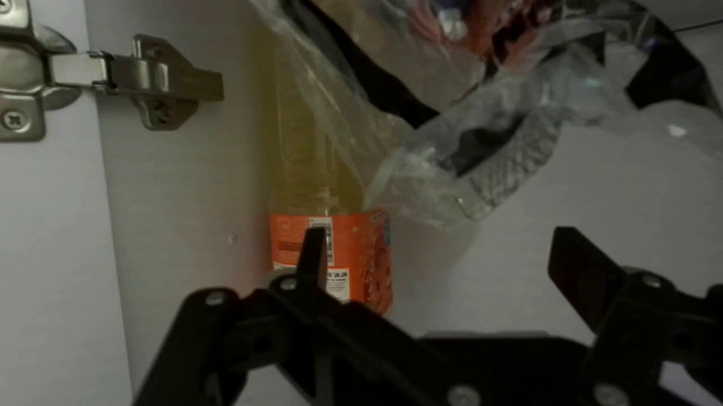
Which is farther from the spot the photo was taken from, the metal hinge at [163, 82] or the surface at [352, 289]? Answer in a sentence.

That's the surface at [352, 289].

Which one is farther, camera-wise: the surface at [163, 210] or the surface at [74, 338]? Answer in a sentence.

I'd go with the surface at [163, 210].

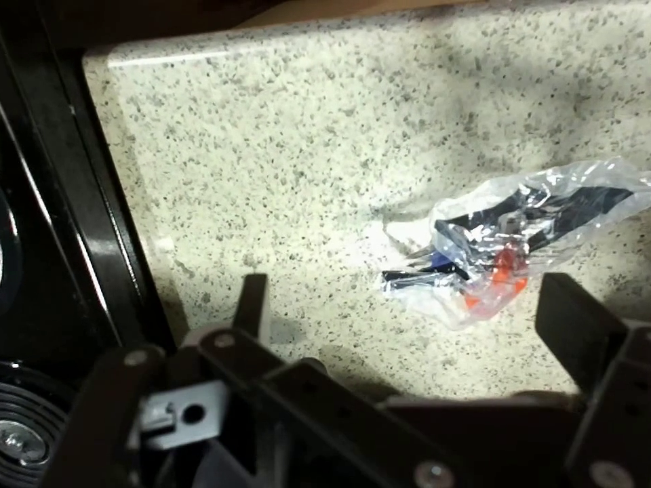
Which is farther from the spot the photo was taken from, the crumpled plastic wrapper at [515, 231] or the desk at [257, 156]? Answer in a sentence.

That's the desk.

Which one is farther, camera-wise: the surface at [538, 50] or the surface at [292, 377]? Answer in a sentence.

I'd go with the surface at [538, 50].

